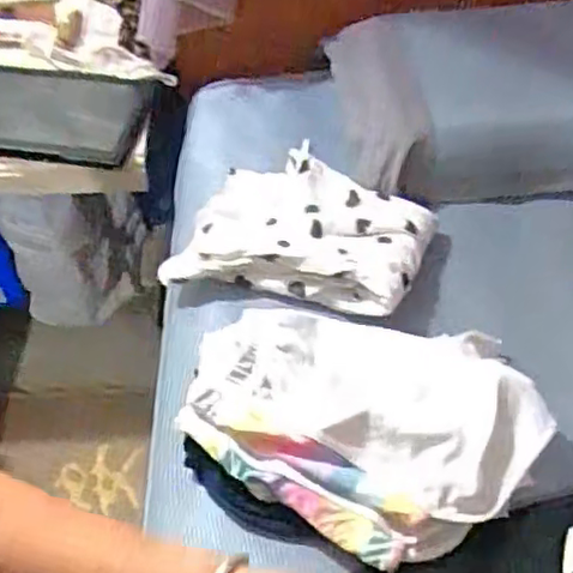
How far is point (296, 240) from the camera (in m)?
0.916
